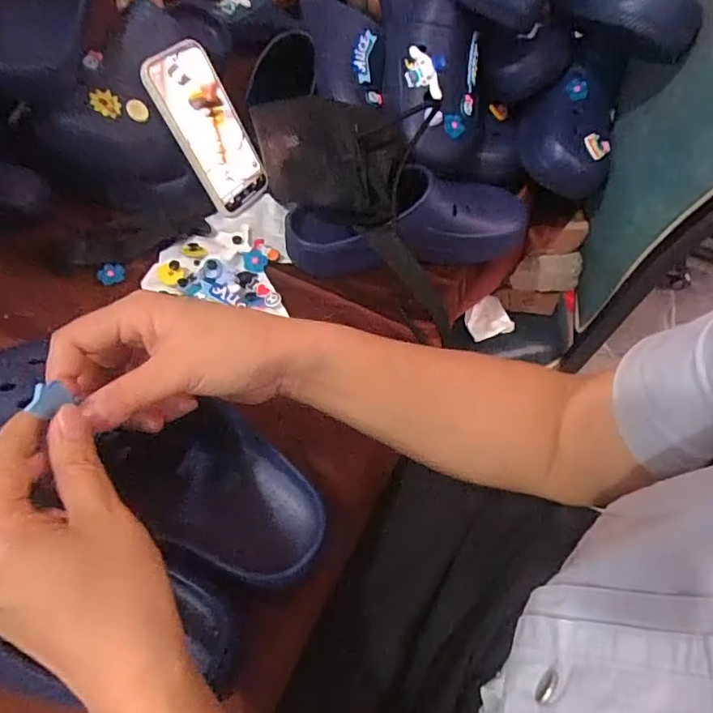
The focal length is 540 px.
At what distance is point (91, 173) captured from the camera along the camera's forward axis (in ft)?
1.79

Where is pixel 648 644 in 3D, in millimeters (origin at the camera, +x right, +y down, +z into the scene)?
(116, 115, 216)

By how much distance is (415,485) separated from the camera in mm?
460

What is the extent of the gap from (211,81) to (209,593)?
49.6cm

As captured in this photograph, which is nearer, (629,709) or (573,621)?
(629,709)

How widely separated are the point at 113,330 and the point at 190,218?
13.49 inches

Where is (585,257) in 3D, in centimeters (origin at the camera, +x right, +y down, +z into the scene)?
(30.9, -13.4, 73.0)

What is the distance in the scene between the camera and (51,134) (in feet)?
1.70

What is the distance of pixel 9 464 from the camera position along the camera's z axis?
23.7cm

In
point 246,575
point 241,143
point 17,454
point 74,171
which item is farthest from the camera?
point 241,143

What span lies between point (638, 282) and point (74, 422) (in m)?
0.62

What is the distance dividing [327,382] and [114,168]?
14.92 inches

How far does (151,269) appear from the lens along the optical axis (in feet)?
1.77

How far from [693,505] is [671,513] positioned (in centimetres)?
1.1

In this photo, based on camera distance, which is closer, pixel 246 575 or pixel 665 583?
pixel 665 583

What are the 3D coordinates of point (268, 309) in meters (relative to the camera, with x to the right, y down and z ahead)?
(-0.086, -0.046, 0.529)

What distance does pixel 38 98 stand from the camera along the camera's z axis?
0.49 metres

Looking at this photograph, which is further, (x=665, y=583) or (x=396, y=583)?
(x=396, y=583)

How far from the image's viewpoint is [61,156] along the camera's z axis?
52.9 centimetres

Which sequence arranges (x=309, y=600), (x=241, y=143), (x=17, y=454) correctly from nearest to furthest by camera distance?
(x=17, y=454) → (x=309, y=600) → (x=241, y=143)

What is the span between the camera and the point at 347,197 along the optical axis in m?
0.55

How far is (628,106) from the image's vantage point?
2.112 ft

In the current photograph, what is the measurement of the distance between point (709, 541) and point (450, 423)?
0.554 ft
